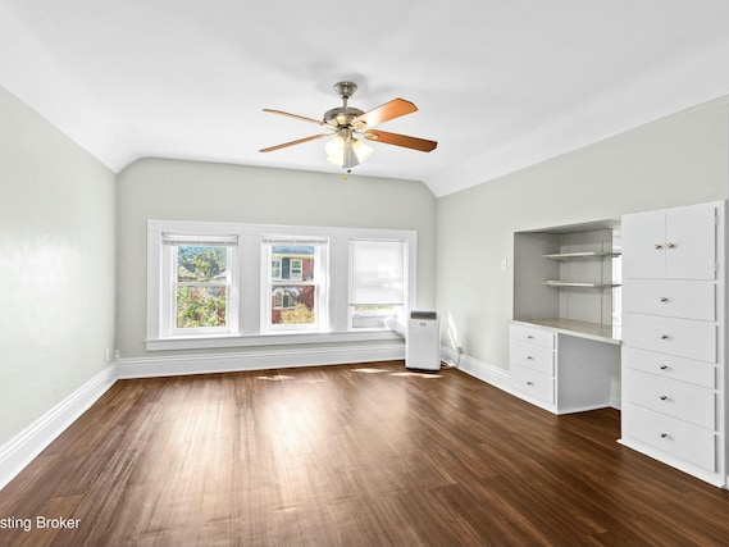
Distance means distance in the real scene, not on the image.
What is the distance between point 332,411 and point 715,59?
12.0 feet

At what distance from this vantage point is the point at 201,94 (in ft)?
9.20

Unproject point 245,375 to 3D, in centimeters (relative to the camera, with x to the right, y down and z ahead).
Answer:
(-146, 125, 446)

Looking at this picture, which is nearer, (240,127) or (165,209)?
(240,127)

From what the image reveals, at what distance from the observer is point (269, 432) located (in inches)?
115

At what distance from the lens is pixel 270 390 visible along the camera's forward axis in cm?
396

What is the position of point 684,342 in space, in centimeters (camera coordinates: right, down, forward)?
(208, 45, 253)

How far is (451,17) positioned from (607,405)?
3642mm

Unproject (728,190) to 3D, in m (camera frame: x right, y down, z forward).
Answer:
(2.22, -0.51, 2.39)

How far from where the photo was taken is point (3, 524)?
70.6 inches

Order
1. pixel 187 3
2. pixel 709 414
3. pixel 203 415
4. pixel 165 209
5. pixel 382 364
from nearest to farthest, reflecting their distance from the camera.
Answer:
pixel 187 3 < pixel 709 414 < pixel 203 415 < pixel 165 209 < pixel 382 364

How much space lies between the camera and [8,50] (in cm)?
197

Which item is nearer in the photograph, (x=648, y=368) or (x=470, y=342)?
(x=648, y=368)

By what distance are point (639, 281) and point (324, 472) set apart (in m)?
2.60

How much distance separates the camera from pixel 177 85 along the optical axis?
2.66 meters

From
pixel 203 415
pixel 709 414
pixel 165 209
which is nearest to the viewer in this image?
pixel 709 414

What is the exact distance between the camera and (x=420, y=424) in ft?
10.4

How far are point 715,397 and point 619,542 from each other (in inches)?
47.2

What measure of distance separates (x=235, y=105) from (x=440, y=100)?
1.66 metres

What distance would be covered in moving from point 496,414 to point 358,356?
2164 millimetres

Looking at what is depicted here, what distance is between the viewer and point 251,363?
472 centimetres

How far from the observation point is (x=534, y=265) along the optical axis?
4262 mm

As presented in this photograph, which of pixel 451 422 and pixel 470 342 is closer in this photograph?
pixel 451 422
